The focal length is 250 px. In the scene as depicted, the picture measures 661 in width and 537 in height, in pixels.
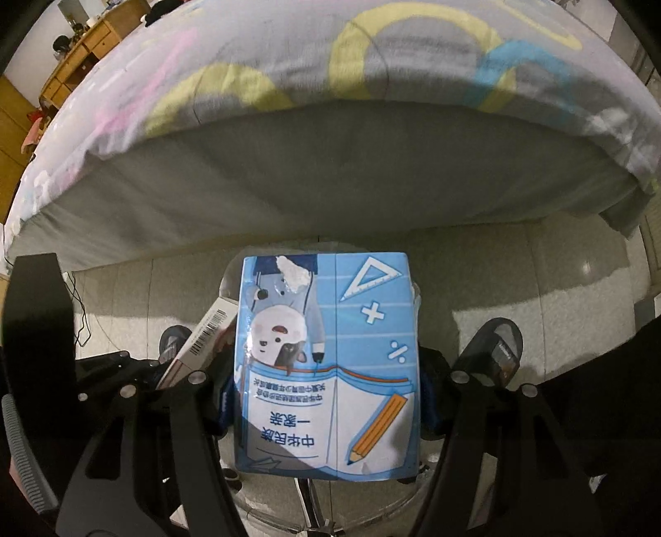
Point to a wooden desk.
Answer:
(83, 46)

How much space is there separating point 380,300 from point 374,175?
0.144m

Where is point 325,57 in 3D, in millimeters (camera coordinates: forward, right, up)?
(94, -3, 102)

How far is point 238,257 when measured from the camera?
304mm

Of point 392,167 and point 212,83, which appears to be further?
point 392,167

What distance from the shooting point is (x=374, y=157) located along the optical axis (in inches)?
6.80

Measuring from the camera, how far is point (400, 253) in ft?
0.300

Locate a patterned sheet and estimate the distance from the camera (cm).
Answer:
[289,62], 9.6 cm

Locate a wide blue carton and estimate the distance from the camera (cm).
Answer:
[331, 364], 7.5 cm

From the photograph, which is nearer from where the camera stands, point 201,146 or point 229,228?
point 201,146

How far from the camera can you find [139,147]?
0.391 ft

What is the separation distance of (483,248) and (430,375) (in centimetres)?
49.4

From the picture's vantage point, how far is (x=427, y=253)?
0.489 m

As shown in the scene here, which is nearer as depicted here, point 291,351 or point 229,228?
point 291,351

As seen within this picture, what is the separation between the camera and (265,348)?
0.257 ft

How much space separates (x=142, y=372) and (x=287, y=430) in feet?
0.412

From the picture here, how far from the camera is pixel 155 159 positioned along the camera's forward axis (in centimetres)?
14.7

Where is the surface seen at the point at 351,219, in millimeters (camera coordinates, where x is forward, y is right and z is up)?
(284, 23, 52)

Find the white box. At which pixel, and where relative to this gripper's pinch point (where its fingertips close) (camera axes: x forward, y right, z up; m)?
(207, 335), offset (0.018, -0.081, -0.009)

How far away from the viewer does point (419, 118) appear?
0.132m

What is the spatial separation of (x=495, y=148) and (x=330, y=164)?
0.133 meters
